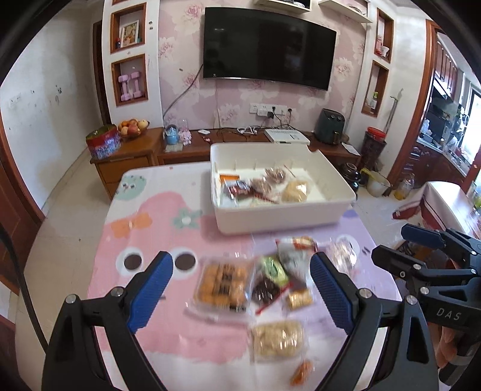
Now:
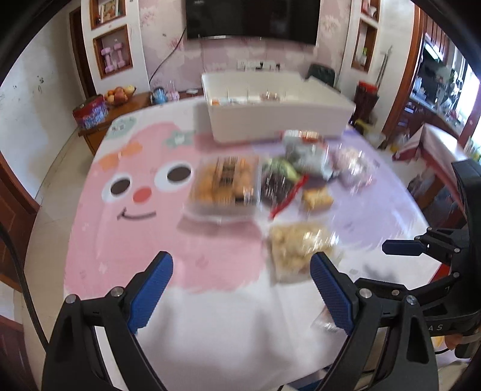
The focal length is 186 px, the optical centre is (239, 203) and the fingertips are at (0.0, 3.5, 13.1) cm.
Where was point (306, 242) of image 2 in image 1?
[279, 341]
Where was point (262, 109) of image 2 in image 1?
[263, 212]
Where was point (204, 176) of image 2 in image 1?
[207, 278]
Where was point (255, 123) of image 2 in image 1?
[256, 220]
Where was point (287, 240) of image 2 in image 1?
[267, 335]
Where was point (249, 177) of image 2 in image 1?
[243, 285]
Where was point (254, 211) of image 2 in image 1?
[243, 315]
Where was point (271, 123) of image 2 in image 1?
[271, 220]
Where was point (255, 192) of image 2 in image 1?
[246, 299]
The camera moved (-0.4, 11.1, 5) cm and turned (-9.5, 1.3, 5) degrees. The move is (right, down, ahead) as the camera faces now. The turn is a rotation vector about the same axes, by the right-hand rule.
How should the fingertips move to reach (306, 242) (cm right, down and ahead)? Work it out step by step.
Same point in image 1: (279, 341)
Lens distortion: too large to triangulate
Depth by eye ≈ 19.4 cm
Right of the camera ≈ 7.5 cm
Down from the camera ≈ 4.3 cm
From the fingertips = (right, down, depth) - fingertips = (7.5, 4.3, 19.4) - (0.0, 3.5, 13.1) = (7.5, 0.8, 6.3) cm
Is that point where the fingertips would close? no
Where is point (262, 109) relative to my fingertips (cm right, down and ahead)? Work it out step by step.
Same point in image 1: (263, 212)
Lens distortion: too large to triangulate
Depth by eye ≈ 27.8 cm
Right of the camera ≈ 3.9 cm
Down from the camera ≈ -15.7 cm
From the fingertips = (right, down, depth) - fingertips = (3.9, -15.7, 27.8) - (0.0, 3.5, 13.1) = (3.9, -19.2, 14.7) cm
Is that point where the fingertips would close? no
